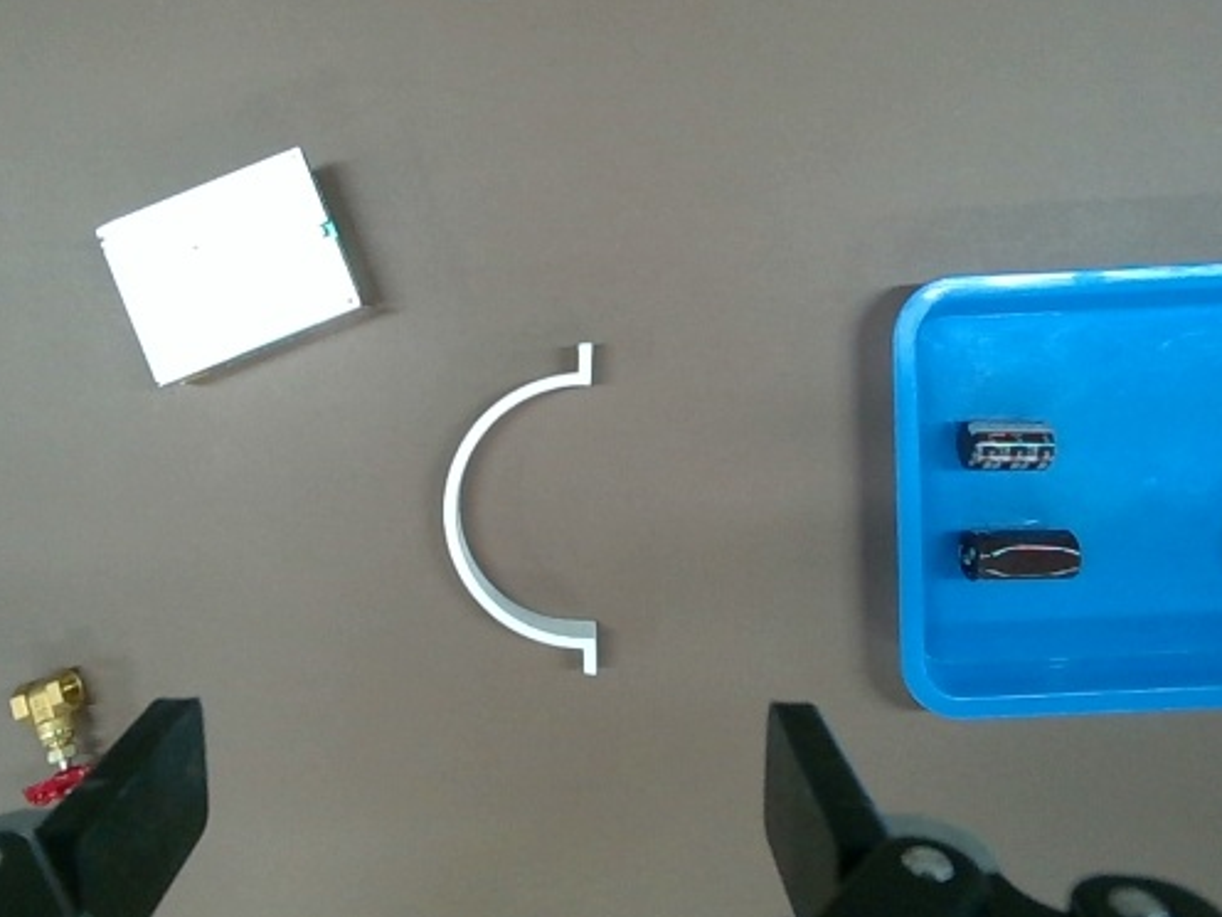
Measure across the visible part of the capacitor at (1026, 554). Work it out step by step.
True span ≈ 6.8 cm
Endpoints: (959, 554), (1080, 554)
Span in pixels = 1080 - 959 = 121 px
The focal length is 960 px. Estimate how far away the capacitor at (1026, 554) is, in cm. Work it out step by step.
Depth = focal length * true span / span in pixels = 960 * 6.8 / 121 = 54.0 cm
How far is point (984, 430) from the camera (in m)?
0.560
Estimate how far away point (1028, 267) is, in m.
0.580
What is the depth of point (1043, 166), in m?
0.576
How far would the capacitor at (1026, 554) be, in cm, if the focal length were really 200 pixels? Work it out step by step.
Depth = focal length * true span / span in pixels = 200 * 6.8 / 121 = 11.2 cm
